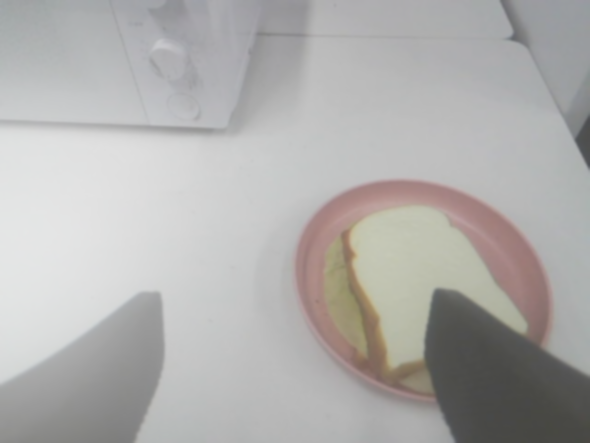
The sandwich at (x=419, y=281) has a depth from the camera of 34.9 cm.
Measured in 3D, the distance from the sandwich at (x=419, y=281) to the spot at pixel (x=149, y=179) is 30.8 cm.
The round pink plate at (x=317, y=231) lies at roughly 42.3 cm from the camera.
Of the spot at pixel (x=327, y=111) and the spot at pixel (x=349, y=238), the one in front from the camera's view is the spot at pixel (x=349, y=238).
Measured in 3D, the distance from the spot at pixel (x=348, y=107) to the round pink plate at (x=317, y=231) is 22.1 cm.
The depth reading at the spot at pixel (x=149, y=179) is 50.3 cm.
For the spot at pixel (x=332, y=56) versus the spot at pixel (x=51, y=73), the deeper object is the spot at pixel (x=332, y=56).
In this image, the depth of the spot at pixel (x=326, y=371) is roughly 35.8 cm.
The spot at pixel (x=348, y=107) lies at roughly 58.1 cm from the camera.
